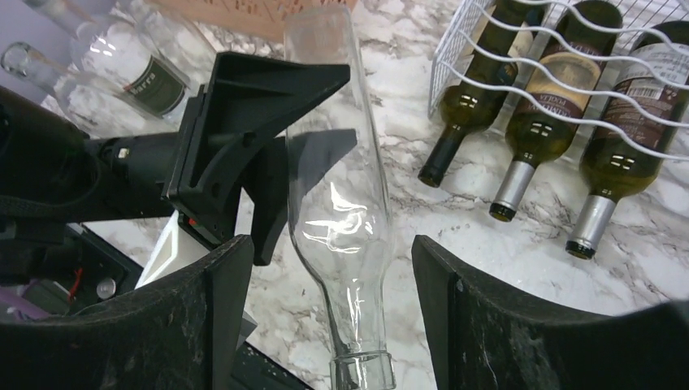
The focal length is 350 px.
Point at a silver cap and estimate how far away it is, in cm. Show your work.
Position in the image: (599, 206)
Edges: (577, 256), (603, 197)
Apparent span = sqrt((603 - 577)^2 + (256 - 197)^2) = 64 px
True span: about 7.1 cm
Distance from the camera = focal length * true span / apparent span = 350 * 7.1 / 64 = 38.8 cm
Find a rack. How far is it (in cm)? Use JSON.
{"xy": [448, 73], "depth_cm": 41.0}
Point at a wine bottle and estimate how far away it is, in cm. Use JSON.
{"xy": [470, 103], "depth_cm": 41.9}
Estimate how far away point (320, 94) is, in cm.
20.8
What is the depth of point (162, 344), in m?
0.075
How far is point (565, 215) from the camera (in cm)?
43.9
